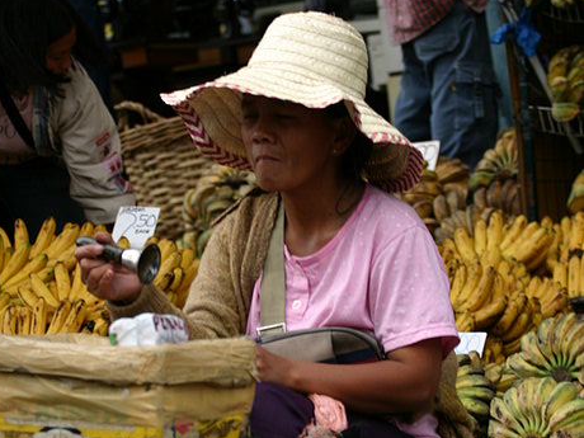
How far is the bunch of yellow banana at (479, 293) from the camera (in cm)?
556.2
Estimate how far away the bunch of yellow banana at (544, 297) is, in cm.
571.5
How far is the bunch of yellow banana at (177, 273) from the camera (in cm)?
564.8
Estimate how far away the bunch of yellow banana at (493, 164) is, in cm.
703.5
